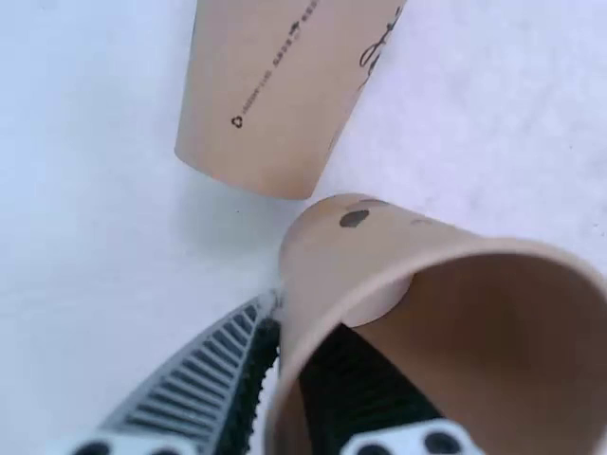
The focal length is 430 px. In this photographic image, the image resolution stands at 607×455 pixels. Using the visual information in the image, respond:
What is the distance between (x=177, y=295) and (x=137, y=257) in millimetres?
26

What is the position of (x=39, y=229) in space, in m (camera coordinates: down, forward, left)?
(0.003, 0.211, 0.126)

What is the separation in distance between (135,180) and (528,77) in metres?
0.17

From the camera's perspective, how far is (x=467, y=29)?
174mm

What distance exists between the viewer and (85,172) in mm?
200

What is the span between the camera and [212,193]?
190mm

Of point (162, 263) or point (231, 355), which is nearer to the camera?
point (231, 355)

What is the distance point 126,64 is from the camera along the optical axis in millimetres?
189

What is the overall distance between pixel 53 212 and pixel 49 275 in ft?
0.11

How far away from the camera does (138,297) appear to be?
8.10 inches

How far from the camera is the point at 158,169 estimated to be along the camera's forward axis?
193 mm

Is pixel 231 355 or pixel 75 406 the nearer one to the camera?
pixel 231 355

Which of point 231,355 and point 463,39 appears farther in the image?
point 463,39

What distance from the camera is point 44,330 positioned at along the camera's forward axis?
0.730ft

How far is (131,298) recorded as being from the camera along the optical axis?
0.678ft

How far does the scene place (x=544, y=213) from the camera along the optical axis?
18.2cm

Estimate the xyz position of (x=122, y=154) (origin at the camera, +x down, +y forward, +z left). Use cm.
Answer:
(-3.1, 19.5, 7.8)

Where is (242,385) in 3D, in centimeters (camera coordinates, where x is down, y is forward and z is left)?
(3.6, 9.7, 1.2)

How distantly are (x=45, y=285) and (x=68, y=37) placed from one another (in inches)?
4.71

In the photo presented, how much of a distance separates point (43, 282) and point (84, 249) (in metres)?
0.03
